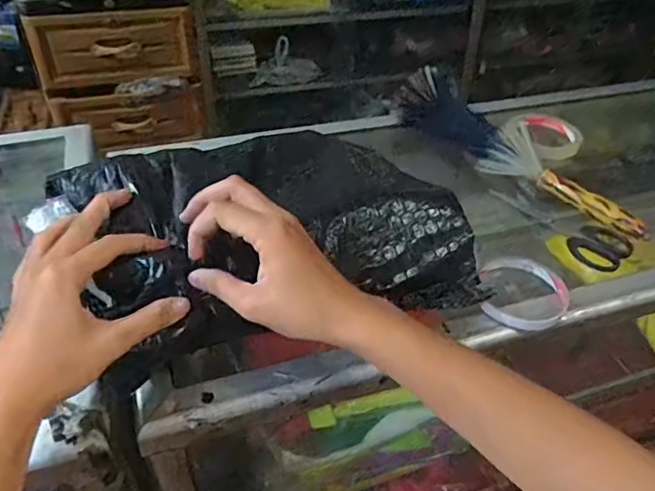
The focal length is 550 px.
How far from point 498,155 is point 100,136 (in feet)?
4.183

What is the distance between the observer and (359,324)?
337 millimetres

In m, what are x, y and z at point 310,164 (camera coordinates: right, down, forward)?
(-0.015, -0.072, 0.481)

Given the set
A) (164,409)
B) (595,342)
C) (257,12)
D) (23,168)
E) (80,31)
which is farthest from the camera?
(257,12)

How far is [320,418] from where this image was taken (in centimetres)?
50.8

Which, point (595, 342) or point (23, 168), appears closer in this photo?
point (23, 168)

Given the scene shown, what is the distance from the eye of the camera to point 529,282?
0.499 m

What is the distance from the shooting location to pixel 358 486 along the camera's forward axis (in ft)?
1.919

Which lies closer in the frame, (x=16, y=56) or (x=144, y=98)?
(x=144, y=98)

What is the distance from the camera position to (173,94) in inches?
60.96

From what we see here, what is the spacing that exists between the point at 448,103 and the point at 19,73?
1647mm

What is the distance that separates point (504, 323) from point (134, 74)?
1366 mm

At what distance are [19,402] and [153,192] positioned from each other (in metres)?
0.169

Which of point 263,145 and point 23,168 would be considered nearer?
point 263,145

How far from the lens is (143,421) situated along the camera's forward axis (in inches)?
15.29

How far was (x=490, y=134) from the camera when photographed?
25.15 inches

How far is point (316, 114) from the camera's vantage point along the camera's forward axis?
6.284 feet

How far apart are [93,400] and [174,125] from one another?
132.8 cm

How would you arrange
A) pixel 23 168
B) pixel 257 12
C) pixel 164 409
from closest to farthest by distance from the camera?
pixel 164 409
pixel 23 168
pixel 257 12

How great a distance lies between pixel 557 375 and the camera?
0.965 meters

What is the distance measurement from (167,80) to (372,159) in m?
1.185

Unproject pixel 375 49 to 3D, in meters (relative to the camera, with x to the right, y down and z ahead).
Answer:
(0.167, -0.685, 1.908)

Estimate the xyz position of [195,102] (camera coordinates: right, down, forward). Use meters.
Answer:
(-0.384, -0.415, 1.582)
